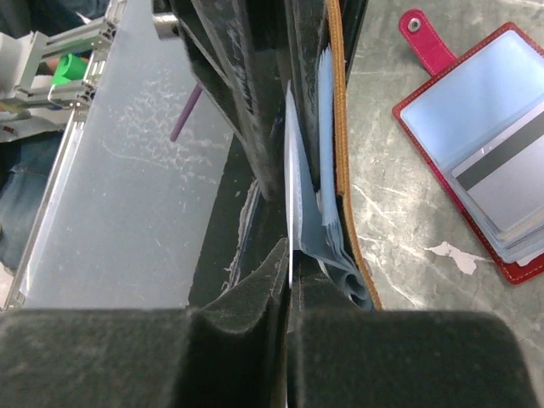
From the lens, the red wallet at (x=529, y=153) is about 21.0 cm away.
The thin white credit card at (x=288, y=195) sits 12.3 cm from the camera.
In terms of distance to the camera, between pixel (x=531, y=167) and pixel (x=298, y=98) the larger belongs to pixel (x=531, y=167).
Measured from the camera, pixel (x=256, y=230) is 35.6 cm away.
